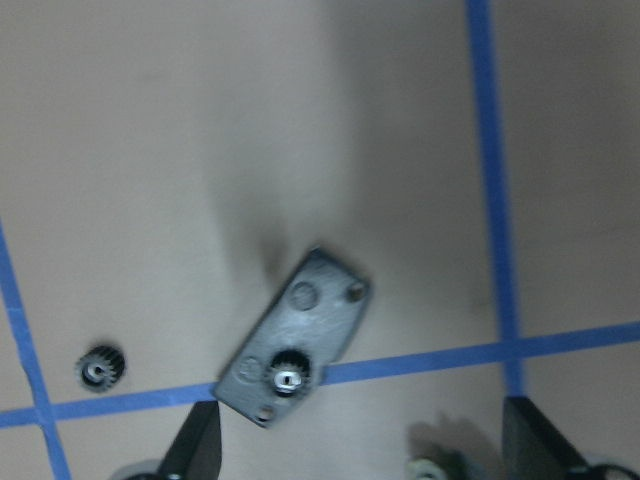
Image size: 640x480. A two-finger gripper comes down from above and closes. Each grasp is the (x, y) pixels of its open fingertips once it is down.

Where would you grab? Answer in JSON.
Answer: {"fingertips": [[51, 384], [153, 352]]}

